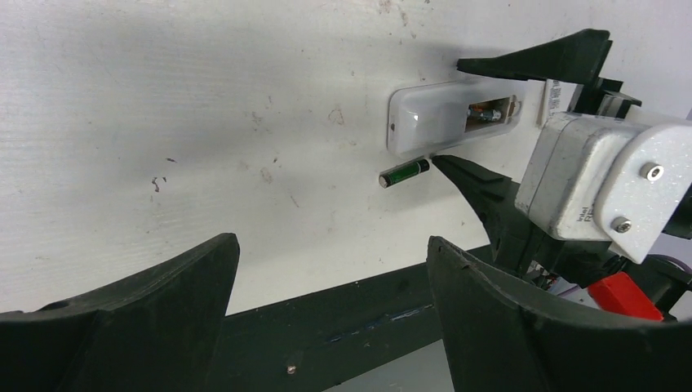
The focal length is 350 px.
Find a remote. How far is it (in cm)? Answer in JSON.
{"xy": [423, 118], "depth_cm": 24.3}
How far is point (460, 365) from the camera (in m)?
0.106
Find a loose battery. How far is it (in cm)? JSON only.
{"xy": [404, 173], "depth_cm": 27.3}
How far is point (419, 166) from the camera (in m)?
0.280
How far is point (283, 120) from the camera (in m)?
0.213
